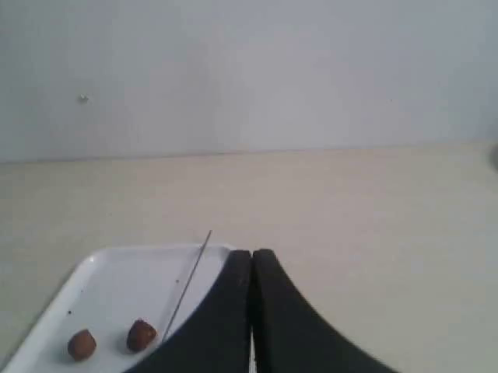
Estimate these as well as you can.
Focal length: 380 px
Question: In this image, is the spot at (187,284) less than 0.16 m from the tips of the fingers? Return a boolean.
Answer: False

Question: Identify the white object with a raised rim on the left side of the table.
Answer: It looks like a shallow white tray or container.

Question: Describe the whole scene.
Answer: A pale, light-brown tabletop stretches out in front of a plain light grey background. A shallow white tray holding two small brown lumps sits at the lower left, with a thin dark strip running along it. A dark pointed shape, probably part of the gripper, rises from the bottom edge near the middle.

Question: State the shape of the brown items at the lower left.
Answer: They are roughly round lumps.

